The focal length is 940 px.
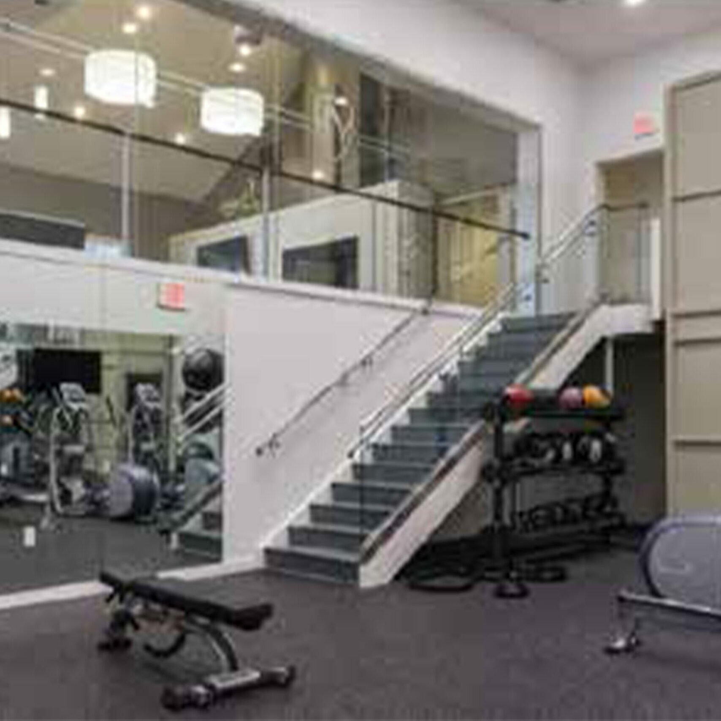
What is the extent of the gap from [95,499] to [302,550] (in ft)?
5.51

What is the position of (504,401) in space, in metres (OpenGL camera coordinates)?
(1.13, -0.32, -7.43)

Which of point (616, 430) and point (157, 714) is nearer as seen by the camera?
point (157, 714)

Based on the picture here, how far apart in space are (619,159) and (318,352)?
4.92m

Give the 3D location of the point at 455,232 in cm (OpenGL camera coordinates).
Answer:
(101, 136, -1002)

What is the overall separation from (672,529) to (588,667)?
1.01 metres

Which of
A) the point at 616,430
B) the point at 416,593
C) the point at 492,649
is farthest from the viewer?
the point at 616,430

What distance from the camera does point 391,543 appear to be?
23.7ft

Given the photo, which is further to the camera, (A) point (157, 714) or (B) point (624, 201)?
(B) point (624, 201)

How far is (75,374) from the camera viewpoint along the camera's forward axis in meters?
6.81

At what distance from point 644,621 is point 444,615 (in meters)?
1.26

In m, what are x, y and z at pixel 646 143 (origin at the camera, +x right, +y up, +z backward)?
(3.25, 2.46, -10.68)

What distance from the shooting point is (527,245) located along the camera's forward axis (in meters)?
10.8

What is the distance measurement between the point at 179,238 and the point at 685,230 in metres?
4.54

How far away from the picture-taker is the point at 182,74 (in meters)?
8.12

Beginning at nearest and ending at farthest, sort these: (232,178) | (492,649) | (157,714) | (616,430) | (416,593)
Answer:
(157,714), (492,649), (416,593), (232,178), (616,430)

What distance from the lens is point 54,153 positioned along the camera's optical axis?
7.00 m

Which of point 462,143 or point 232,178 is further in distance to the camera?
point 462,143

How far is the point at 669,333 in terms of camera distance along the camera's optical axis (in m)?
8.60

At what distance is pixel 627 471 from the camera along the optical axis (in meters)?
10.6

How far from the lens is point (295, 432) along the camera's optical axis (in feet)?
26.6

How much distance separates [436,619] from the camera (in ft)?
19.8

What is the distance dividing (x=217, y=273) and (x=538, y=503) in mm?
4427
